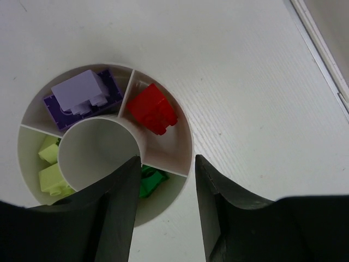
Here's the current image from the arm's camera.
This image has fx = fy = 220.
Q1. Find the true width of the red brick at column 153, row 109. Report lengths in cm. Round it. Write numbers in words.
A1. three centimetres

